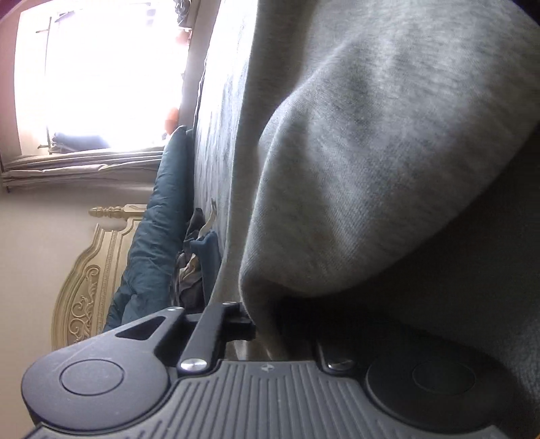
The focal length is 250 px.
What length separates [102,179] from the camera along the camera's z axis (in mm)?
1770

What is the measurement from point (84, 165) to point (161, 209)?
142.7 centimetres

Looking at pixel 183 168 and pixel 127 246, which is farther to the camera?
pixel 127 246

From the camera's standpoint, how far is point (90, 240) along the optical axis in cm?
140.7

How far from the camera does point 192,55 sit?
58.21 inches

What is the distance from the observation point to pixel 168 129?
1.874 meters

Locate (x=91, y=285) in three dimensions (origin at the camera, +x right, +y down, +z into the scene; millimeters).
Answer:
(-1021, 299, 1169)

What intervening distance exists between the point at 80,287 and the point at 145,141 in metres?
1.389

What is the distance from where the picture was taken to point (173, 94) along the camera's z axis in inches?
77.20

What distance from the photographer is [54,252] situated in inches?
50.52

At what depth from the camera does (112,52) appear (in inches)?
59.56

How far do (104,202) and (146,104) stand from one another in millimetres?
987

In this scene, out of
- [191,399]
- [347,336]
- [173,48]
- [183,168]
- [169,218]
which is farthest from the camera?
[173,48]

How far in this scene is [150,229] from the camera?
34.63 inches

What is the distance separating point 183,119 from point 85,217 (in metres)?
1.094

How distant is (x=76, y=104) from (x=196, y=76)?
4.135 ft

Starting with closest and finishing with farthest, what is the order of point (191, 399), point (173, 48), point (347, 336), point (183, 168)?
point (191, 399), point (347, 336), point (183, 168), point (173, 48)

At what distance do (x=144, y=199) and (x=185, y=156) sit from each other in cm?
94.1

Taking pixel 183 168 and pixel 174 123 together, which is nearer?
pixel 183 168

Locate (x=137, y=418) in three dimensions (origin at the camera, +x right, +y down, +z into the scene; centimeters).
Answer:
(-2.7, 3.7, 3.5)

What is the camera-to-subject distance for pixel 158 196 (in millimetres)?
971

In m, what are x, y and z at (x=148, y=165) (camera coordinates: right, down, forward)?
(-0.940, -0.525, 1.758)

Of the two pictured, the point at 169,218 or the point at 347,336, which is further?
the point at 169,218
